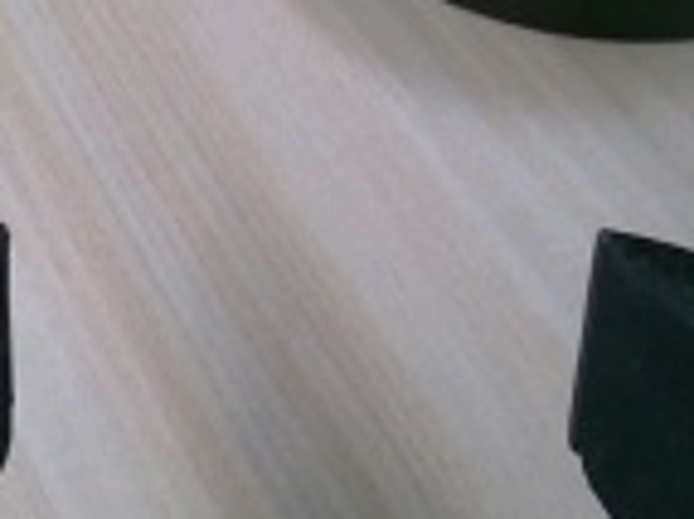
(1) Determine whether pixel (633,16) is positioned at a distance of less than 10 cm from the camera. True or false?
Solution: false
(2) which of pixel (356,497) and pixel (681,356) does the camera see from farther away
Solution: pixel (356,497)
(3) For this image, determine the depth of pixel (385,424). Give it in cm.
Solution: 16.4
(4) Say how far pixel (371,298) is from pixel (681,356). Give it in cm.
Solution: 8.6
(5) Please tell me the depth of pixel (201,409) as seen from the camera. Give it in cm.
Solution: 16.5
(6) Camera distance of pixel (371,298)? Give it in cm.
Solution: 17.0
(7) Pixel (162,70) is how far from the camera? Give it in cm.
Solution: 18.1
